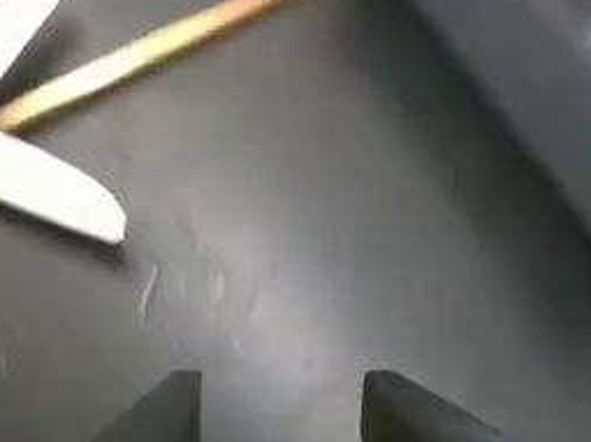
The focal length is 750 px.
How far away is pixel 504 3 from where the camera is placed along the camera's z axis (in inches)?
9.30

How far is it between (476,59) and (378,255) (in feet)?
0.253

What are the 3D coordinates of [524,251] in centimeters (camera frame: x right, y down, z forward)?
(7.1, 1.0, 24.4)

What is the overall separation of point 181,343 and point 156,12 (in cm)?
11.5

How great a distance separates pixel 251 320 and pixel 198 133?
65 mm

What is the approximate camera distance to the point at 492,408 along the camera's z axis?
0.226 metres

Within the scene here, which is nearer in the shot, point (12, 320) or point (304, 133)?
point (12, 320)

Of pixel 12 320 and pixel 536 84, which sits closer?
pixel 12 320

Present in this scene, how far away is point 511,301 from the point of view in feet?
0.781

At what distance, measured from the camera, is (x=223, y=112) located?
9.84 inches

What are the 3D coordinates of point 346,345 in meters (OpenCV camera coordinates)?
(0.015, 0.038, 0.228)

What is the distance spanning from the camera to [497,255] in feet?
0.796

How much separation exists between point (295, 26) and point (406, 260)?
8.9 cm

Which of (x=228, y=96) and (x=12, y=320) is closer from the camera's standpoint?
(x=12, y=320)

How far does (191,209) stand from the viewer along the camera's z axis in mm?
238

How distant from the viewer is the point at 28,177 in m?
0.221

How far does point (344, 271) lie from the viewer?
23.6 cm

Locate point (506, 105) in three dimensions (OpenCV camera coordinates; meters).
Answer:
(0.069, -0.038, 0.260)

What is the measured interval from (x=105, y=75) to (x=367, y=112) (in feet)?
0.285

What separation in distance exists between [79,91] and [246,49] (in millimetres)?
58

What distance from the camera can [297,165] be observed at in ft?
0.808
